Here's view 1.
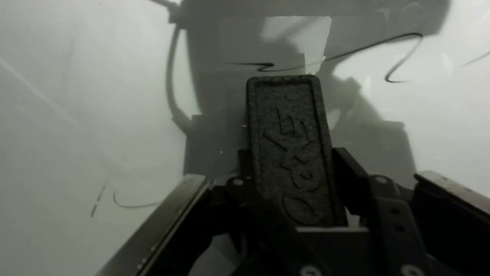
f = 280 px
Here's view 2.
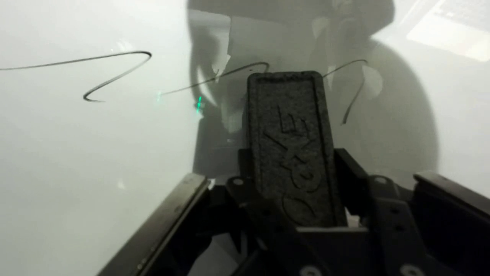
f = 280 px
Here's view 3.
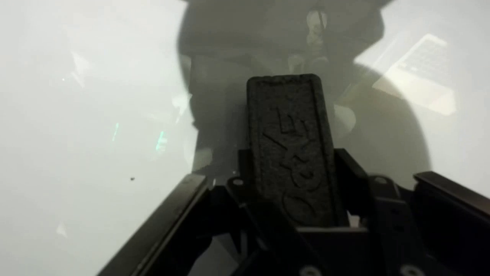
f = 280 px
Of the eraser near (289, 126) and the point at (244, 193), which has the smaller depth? The point at (244, 193)
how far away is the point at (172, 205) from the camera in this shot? Approximately 0.105 metres
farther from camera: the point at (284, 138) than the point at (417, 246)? Yes
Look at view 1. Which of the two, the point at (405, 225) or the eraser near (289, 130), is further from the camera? The eraser near (289, 130)
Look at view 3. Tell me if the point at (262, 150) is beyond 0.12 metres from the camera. Yes
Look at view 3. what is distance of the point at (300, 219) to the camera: Approximately 0.139 metres
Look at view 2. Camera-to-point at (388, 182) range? Approximately 0.123 metres
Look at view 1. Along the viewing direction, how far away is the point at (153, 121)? Approximately 0.197 metres
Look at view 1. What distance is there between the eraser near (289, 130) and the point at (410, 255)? Approximately 0.093 metres
